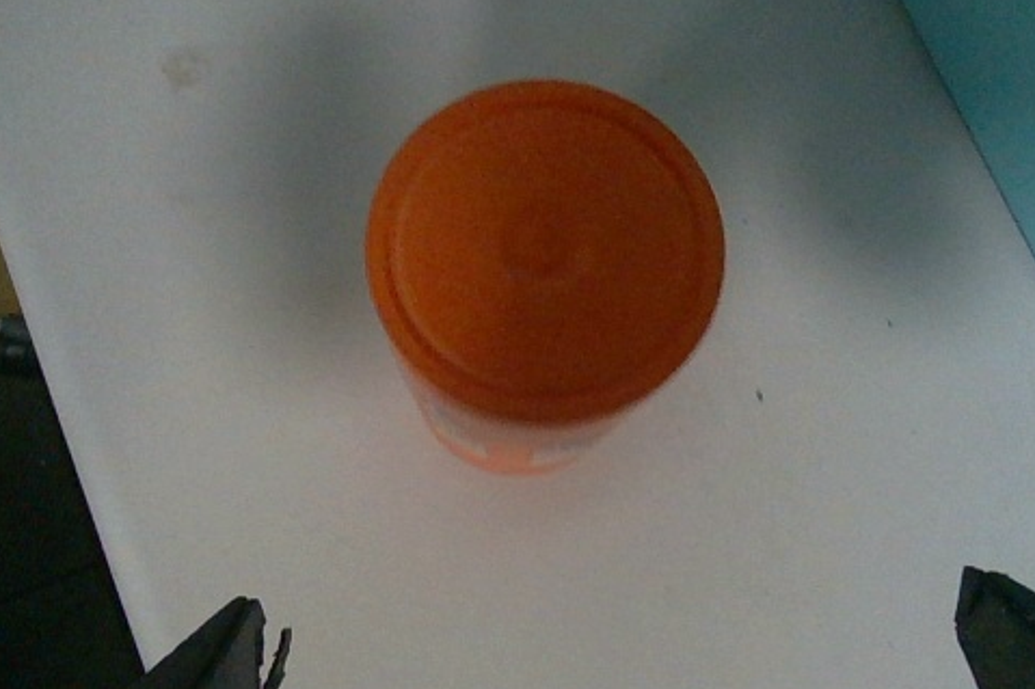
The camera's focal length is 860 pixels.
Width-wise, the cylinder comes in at 0.047 meters.
